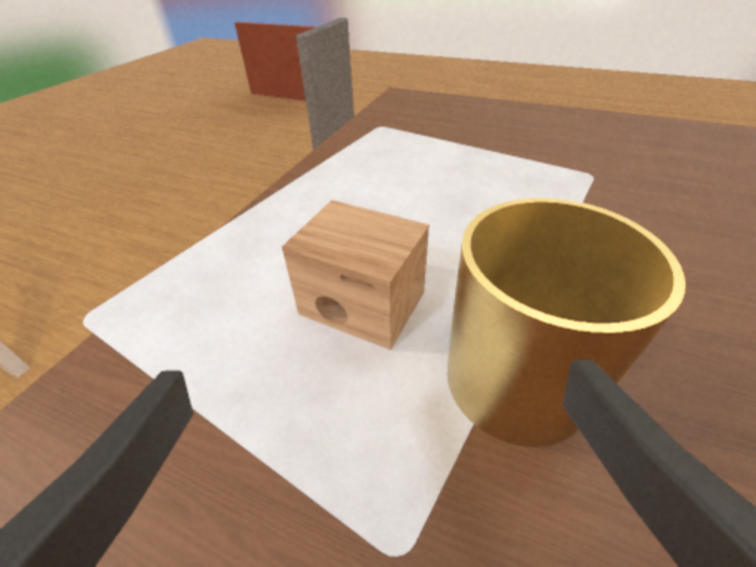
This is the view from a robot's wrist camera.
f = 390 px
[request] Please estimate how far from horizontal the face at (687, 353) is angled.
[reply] About 0 degrees
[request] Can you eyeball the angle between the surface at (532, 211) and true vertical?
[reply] About 1 degree
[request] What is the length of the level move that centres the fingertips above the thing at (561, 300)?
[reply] About 4.6 inches
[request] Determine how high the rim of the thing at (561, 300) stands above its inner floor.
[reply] About 3.9 inches
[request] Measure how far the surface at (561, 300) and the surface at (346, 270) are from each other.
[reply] About 5.2 inches
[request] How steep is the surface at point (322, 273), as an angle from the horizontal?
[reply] About 90 degrees
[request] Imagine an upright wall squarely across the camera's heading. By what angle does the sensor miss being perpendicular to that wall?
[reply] About 46 degrees
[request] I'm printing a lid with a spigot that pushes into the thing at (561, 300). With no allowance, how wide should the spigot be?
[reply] About 3.3 inches
